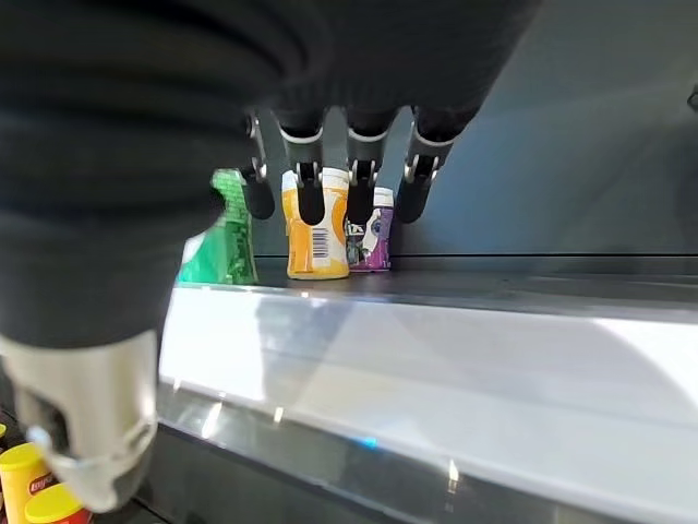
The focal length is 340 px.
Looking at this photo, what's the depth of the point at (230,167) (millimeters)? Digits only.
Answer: 63
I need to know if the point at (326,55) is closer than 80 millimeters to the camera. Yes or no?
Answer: Yes.
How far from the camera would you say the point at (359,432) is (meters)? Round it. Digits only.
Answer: 0.07
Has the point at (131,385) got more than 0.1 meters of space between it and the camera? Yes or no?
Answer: No.
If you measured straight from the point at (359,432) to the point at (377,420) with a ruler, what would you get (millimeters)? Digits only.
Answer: 4
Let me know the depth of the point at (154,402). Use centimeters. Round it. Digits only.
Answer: 7
